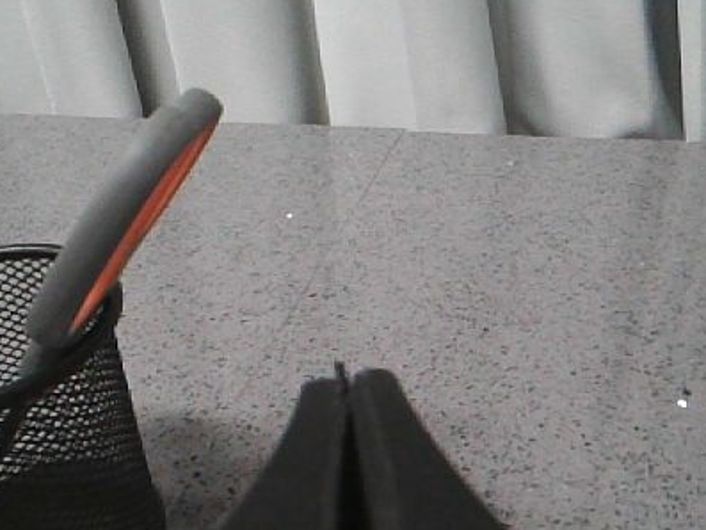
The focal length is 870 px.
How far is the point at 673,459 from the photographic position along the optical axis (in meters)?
0.325

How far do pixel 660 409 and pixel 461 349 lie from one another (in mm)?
86

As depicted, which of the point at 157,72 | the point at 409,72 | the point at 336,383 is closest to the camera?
the point at 336,383

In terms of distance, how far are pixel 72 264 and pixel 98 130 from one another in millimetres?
484

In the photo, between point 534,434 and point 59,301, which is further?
point 534,434

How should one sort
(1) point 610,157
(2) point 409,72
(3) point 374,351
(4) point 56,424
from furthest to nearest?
(2) point 409,72 → (1) point 610,157 → (3) point 374,351 → (4) point 56,424

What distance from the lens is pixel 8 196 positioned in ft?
1.867

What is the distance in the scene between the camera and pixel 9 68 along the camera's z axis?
72.4 cm

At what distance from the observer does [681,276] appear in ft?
1.398

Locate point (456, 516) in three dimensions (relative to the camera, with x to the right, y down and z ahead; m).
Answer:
(0.009, 0.022, 0.080)

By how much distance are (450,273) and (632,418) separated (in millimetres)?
129

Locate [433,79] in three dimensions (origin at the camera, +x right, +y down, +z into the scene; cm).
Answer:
(5.5, -12.8, 59.2)

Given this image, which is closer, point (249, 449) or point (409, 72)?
point (249, 449)

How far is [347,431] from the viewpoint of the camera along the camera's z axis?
0.096 metres

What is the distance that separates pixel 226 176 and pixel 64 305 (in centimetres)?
36.6

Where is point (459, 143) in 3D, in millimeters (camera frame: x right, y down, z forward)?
(72, -82, 582)

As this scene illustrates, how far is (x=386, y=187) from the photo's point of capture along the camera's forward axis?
1.754 ft

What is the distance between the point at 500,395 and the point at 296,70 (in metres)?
0.365

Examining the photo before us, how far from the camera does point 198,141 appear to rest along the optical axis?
0.208 meters

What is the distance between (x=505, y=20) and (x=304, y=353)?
0.314 m

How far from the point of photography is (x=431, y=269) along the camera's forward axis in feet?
1.477

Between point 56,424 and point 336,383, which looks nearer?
point 336,383

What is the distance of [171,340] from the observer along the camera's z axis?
1.358ft
